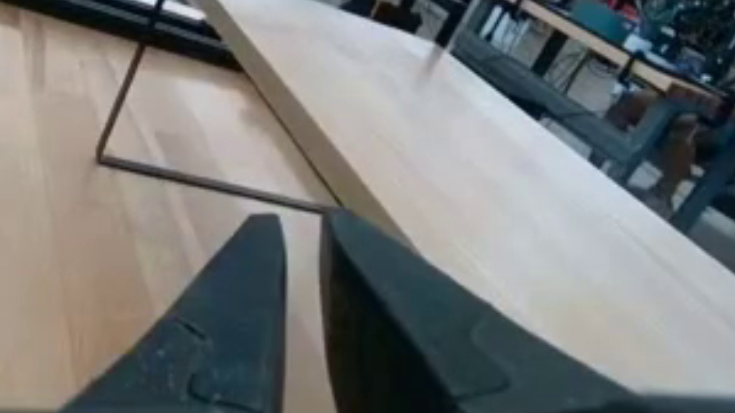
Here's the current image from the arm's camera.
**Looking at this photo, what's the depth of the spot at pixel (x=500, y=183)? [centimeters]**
35.9 cm

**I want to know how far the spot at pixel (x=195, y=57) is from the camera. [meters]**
0.778 m

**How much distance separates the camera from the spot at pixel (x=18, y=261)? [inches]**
15.0 in

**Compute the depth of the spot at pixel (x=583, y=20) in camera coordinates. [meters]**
3.398 m

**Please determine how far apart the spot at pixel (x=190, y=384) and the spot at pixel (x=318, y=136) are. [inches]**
9.7 in

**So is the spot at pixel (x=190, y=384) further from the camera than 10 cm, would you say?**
No

